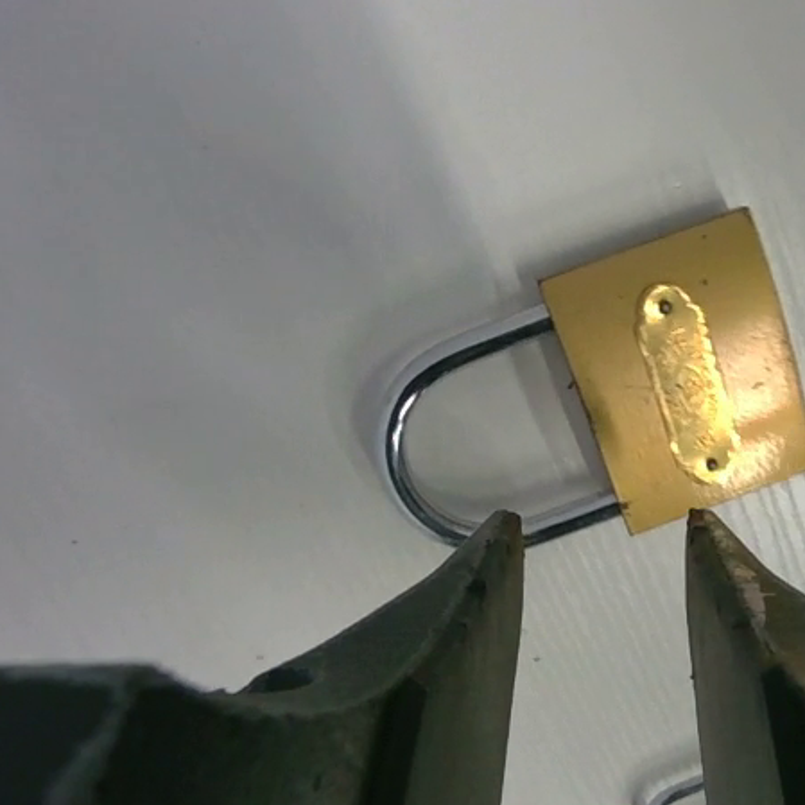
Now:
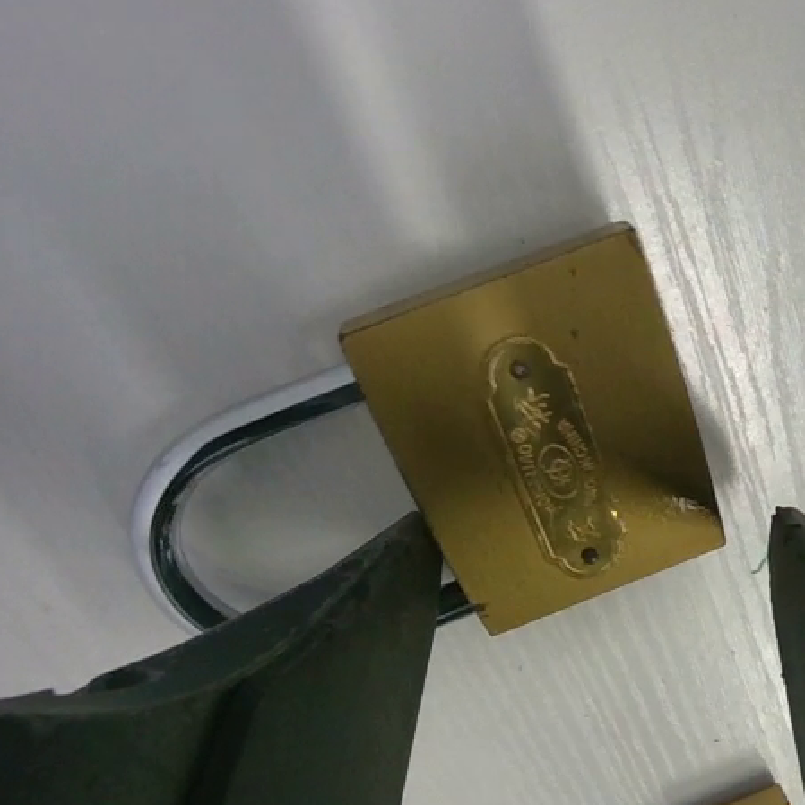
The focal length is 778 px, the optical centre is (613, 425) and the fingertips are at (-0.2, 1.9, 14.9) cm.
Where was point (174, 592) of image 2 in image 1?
[403, 495]
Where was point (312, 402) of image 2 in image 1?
[516, 331]
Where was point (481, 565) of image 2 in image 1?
[629, 468]
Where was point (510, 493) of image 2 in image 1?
[654, 406]
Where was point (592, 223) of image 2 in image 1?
[714, 209]
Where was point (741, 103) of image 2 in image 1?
out of view
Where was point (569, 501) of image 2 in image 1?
[697, 415]
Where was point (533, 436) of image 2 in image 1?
[672, 361]
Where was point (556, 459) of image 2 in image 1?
[689, 381]
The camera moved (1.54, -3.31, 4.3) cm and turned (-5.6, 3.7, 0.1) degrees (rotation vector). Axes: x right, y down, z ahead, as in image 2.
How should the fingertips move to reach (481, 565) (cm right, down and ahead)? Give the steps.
Match in image 1: (629, 468)
Lens distortion: small
With the camera's turn undone = (629, 468) rotated by (5.6, -3.7, -0.1) degrees = (579, 392)
Parallax in y = 392 - 565 = -173 px
Pixels from centre = 392 - 425 = -33 px
Depth = (focal length × move down - pixels from centre × move ahead) / parallax = (778 × (-3.31) - (-33) × 4.3) / (-173) = (-2575.18 - (-141.9)) / (-173) = -2433.28 / (-173) = 14.1 cm
Right of the camera = (x - centre x) × depth / focal length = (481 - 613) × 14.1 / 778 = -2.4 cm
Down from the camera = (y - centre y) × depth / focal length = (565 - 425) × 14.1 / 778 = 2.5 cm
Offset = (right, down, depth) - fingertips = (-2.4, 2.5, 14.1) - (-0.2, 1.9, 14.9) = (-2.2, 0.6, -0.8) cm
Between the fingers? maybe
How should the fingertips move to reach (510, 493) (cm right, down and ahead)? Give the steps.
Match in image 1: (654, 406)
Lens distortion: small
With the camera's turn undone = (654, 406) rotated by (5.6, -3.7, -0.1) degrees = (604, 330)
Parallax in y = 330 - 493 = -163 px
Pixels from centre = 330 - 425 = -95 px
Depth = (focal length × move down - pixels from centre × move ahead) / parallax = (778 × (-3.31) - (-95) × 4.3) / (-163) = (-2575.18 - (-408.5)) / (-163) = -2166.68 / (-163) = 13.3 cm
Right of the camera = (x - centre x) × depth / focal length = (510 - 613) × 13.3 / 778 = -1.8 cm
Down from the camera = (y - centre y) × depth / focal length = (493 - 425) × 13.3 / 778 = 1.2 cm
Offset = (right, down, depth) - fingertips = (-1.8, 1.2, 13.3) - (-0.2, 1.9, 14.9) = (-1.6, -0.7, -1.6) cm
Between the fingers? maybe
